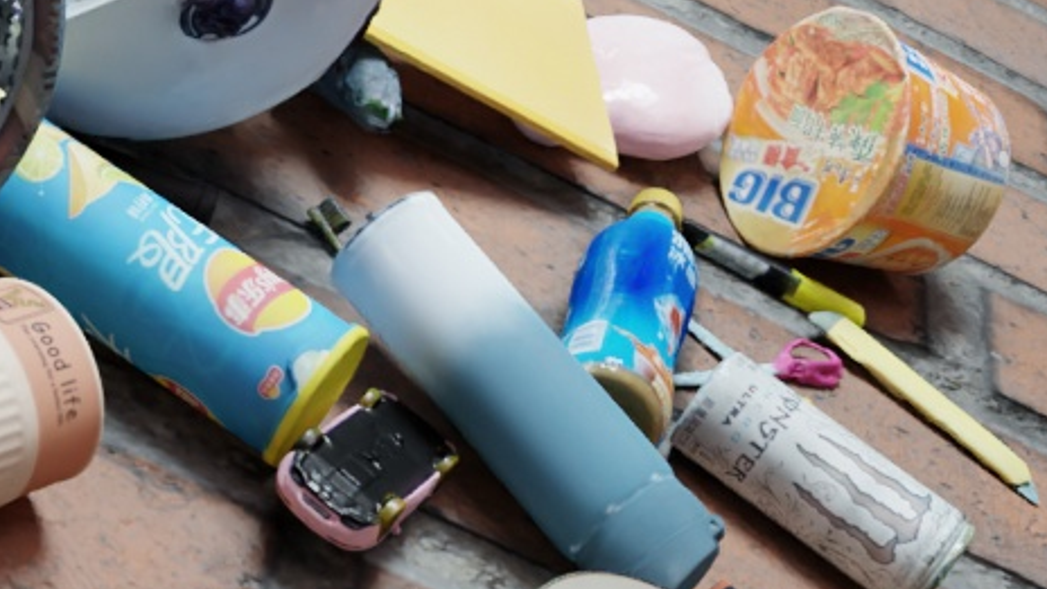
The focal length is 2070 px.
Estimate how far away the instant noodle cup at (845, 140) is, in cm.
123.6
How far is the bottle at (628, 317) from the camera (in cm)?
105.9
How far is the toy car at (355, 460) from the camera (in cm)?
89.5
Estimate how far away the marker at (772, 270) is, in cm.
119.8
